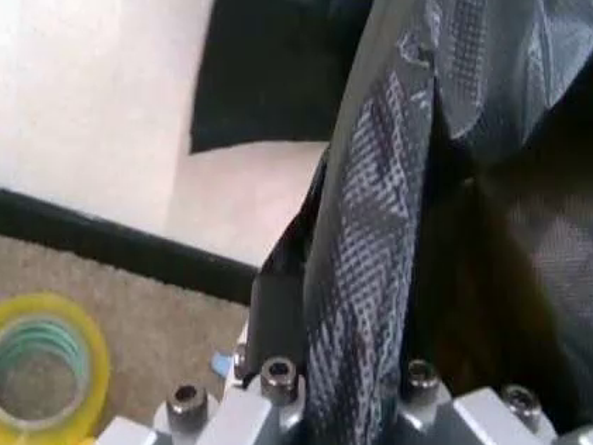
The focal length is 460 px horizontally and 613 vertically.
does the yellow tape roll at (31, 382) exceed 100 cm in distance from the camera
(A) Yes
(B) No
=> (B)
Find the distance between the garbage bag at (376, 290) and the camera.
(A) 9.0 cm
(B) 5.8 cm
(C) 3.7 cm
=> (A)
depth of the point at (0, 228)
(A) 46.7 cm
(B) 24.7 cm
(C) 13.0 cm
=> (A)
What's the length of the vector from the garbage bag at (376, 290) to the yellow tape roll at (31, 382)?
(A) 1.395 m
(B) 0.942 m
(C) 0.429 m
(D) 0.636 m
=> (C)
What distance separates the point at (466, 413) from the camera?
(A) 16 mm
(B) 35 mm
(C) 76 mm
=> (C)
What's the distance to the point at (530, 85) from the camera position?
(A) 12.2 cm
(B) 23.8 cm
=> (A)
